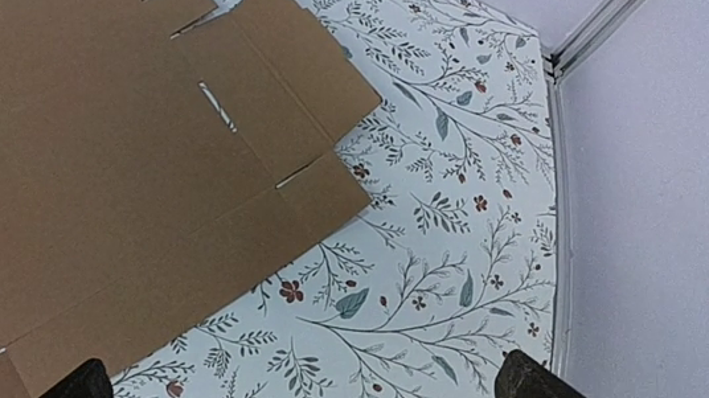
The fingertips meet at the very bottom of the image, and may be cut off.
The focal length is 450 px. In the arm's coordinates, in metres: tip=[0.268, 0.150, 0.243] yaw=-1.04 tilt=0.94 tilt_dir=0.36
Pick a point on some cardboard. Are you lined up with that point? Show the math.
Cardboard: at (86, 210)
Going straight down, the gripper lands at: (228, 380)
Error right in the picture ≈ -0.117 m
Error up in the picture ≈ 0.122 m
Picture right, in the arm's axes = (cos(yaw), sin(yaw)) = (cos(-1.04), sin(-1.04)) = (0.506, -0.862)
Picture up, in the arm's axes = (-sin(yaw), cos(yaw)) = (0.862, 0.506)
Move = error right · picture right + error up · picture up = -0.117 · (0.506, -0.862) + 0.122 · (0.862, 0.506) = (0.046, 0.163) m
New position = tip + move = (0.268, 0.150) + (0.046, 0.163) = (0.314, 0.313) m
Distance to move = √(0.046² + 0.163²) = 0.169 m
Lined up (within 0.02 m)? 0.169 ≥ 0.02, so no
